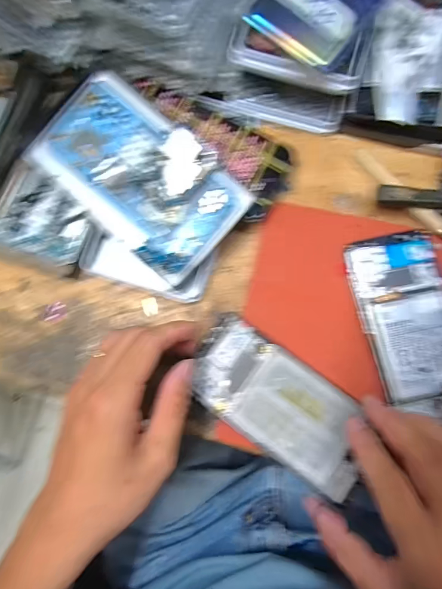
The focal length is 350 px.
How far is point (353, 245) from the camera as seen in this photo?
0.290m

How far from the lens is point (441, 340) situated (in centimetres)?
27.2

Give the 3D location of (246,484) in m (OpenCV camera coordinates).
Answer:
(0.030, 0.221, 0.405)

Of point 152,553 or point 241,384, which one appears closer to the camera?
point 241,384

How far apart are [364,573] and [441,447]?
9.3 cm

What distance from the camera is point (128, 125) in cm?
28.9

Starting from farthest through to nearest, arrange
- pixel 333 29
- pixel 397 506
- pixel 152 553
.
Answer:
pixel 152 553
pixel 333 29
pixel 397 506

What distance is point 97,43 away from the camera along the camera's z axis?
28.3 centimetres

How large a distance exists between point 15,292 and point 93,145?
142 millimetres

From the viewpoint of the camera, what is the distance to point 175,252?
27.7 cm

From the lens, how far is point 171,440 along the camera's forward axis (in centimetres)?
22.2

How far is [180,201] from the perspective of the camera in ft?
0.926

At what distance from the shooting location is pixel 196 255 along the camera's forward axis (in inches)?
10.87

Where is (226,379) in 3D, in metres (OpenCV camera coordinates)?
(0.004, 0.067, 0.274)

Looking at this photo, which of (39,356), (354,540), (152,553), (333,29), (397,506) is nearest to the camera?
(397,506)

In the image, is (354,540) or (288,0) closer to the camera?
(354,540)

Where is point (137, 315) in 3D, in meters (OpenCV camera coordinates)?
(-0.070, 0.017, 0.295)

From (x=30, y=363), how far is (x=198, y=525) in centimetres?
25.1

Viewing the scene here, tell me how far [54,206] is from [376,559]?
1.135 feet

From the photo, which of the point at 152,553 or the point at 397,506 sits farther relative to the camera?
the point at 152,553

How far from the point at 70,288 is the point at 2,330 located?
0.066 meters

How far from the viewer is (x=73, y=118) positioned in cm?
28.9

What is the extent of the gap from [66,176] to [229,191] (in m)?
0.137
